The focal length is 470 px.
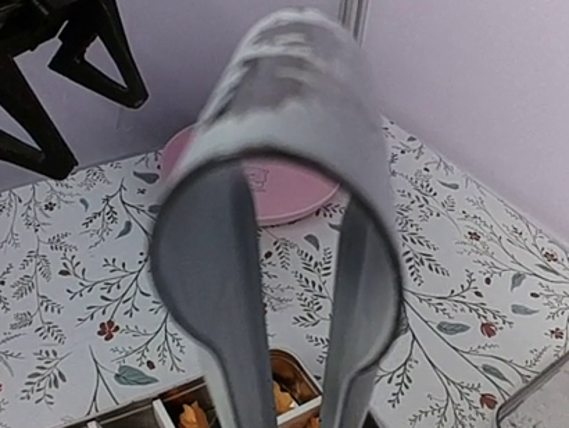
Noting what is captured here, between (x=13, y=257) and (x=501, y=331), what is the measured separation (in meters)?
0.456

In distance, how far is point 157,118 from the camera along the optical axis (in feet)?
1.972

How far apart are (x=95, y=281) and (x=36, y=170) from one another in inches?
7.62

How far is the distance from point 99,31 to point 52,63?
0.155 ft

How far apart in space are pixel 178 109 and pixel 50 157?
0.411 m

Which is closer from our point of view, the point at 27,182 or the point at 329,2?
the point at 27,182

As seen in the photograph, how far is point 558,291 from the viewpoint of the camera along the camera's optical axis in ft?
1.388

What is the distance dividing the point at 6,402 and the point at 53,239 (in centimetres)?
17.8

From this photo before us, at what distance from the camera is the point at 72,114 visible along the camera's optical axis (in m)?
0.528

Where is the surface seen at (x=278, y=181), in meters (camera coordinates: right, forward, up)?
(-0.007, 0.519, 0.036)

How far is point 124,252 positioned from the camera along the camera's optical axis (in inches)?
16.72

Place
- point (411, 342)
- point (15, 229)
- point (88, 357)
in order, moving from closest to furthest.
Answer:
1. point (88, 357)
2. point (411, 342)
3. point (15, 229)

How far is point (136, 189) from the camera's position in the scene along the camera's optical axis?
497 mm

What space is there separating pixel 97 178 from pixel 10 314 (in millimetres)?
202

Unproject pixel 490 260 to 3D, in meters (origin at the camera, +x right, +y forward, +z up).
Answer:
(0.211, 0.453, -0.049)

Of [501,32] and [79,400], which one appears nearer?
[79,400]

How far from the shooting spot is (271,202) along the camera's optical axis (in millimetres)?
491

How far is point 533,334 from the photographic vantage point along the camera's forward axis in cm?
38.1

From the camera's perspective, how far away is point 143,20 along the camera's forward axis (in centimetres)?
51.0

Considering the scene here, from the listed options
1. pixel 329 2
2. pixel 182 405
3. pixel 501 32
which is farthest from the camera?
pixel 329 2

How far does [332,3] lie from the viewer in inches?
25.65

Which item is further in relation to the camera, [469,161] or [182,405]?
[469,161]

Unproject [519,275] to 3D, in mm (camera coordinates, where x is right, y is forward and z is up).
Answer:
(239, 439, -65)
